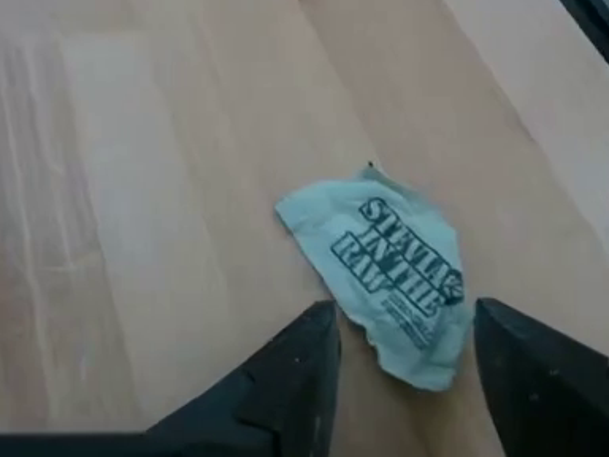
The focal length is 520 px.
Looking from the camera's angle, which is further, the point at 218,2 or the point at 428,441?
the point at 218,2

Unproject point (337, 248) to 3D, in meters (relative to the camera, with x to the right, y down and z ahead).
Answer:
(0.006, 0.004, 0.094)

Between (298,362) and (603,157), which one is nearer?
(298,362)

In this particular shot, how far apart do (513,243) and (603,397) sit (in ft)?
0.140

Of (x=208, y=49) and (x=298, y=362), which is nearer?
(x=298, y=362)

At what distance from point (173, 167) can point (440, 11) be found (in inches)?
2.96

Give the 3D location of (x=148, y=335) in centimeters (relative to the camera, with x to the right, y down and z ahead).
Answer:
(-2.5, 1.8, 8.7)

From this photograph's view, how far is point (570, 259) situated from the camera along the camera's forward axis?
0.327 ft

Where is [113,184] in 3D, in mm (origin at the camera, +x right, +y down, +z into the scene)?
(-36, -8, 100)

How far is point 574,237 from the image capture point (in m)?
0.102

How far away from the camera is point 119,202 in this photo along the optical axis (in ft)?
0.321

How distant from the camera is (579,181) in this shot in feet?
0.353

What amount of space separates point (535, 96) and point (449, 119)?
25mm

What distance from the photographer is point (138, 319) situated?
0.088 metres

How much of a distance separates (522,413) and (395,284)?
0.097 feet

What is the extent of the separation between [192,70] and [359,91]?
1.37 inches

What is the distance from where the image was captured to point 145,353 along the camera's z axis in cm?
8.6

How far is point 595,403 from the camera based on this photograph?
6.0 cm

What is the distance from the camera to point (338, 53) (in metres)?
0.113

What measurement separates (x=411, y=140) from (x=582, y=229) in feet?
0.134

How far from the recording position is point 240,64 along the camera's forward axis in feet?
0.357
